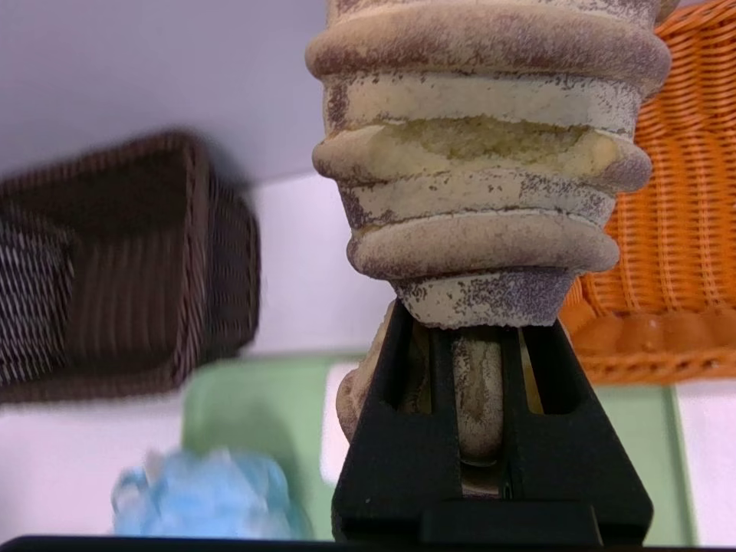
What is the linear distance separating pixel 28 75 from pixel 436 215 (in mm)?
375

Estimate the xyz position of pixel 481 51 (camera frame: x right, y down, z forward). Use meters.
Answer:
(0.016, -0.031, 0.067)

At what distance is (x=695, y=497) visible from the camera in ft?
0.899

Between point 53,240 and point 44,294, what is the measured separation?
0.188ft

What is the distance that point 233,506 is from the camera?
1.027ft

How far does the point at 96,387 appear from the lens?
381 mm

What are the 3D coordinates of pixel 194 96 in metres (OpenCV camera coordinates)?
(-0.120, -0.126, 0.363)

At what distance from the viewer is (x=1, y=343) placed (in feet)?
1.647

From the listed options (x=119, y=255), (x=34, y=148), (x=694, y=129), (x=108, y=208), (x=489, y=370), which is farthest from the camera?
(x=119, y=255)

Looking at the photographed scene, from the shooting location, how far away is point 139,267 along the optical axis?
0.523 m

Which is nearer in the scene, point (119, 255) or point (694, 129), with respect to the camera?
point (694, 129)

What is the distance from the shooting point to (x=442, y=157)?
0.250ft

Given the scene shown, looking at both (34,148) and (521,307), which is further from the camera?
(34,148)

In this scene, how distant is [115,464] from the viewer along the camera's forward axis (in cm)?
48.5

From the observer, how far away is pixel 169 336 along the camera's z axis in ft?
1.577

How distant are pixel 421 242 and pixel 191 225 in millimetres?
313

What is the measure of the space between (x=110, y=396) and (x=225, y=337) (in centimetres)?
8.8

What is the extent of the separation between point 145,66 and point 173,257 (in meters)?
0.210

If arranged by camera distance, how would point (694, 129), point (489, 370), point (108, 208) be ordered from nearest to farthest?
point (489, 370) < point (694, 129) < point (108, 208)

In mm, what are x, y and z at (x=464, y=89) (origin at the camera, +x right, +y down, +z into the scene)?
(14, -27, 71)

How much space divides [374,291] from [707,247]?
0.783ft

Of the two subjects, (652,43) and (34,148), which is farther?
(34,148)

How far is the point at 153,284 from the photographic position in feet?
1.666
